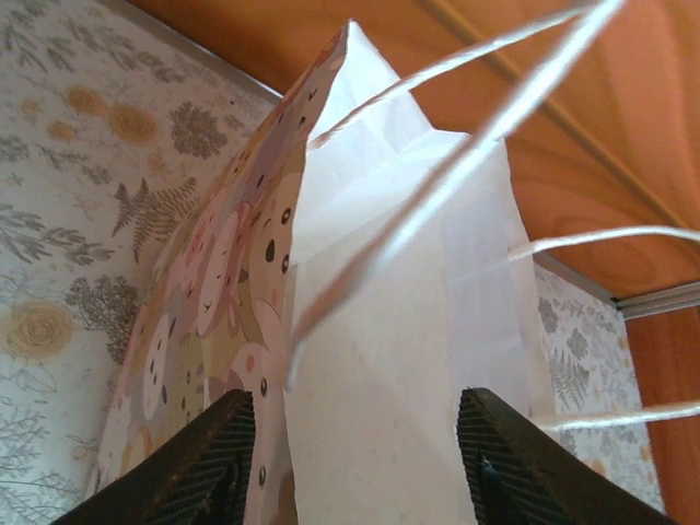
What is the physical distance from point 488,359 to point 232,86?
1.338 feet

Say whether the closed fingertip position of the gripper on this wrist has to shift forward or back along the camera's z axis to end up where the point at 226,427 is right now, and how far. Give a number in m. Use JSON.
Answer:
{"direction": "back", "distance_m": 0.020}

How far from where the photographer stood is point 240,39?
1.558 ft

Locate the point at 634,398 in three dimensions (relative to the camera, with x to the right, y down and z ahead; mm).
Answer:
(546, 264, 811)

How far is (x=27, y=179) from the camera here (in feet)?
1.05

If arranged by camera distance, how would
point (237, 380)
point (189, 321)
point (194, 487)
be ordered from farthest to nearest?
point (189, 321)
point (237, 380)
point (194, 487)

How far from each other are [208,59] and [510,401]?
1.506 ft

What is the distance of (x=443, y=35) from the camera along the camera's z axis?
0.46 meters

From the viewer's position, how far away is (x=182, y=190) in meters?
0.39

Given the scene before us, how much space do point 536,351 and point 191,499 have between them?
0.16 m

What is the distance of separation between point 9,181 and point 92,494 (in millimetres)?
230

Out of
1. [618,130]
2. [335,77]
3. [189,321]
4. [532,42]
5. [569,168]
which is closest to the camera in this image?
[335,77]

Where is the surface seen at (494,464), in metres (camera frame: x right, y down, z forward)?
(0.025, 0.036, 0.074)

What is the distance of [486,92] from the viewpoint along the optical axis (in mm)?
514

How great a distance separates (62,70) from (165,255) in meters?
0.20

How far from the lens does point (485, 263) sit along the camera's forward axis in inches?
8.41

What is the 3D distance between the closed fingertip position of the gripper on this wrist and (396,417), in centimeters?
14.6

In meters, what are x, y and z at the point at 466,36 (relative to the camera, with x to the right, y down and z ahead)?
(0.124, -0.240, 0.453)

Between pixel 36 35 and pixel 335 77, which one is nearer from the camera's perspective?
pixel 335 77

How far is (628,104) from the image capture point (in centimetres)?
51.1

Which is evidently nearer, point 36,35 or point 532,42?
point 36,35

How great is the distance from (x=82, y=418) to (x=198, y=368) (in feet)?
0.66

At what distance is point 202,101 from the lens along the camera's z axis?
43.8 cm

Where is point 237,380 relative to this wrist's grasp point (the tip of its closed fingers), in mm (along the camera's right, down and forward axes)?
(-35, 2, 29)

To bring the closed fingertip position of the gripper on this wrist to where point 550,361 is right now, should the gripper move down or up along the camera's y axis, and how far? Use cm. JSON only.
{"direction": "down", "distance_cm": 12.6}

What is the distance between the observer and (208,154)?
0.42 meters
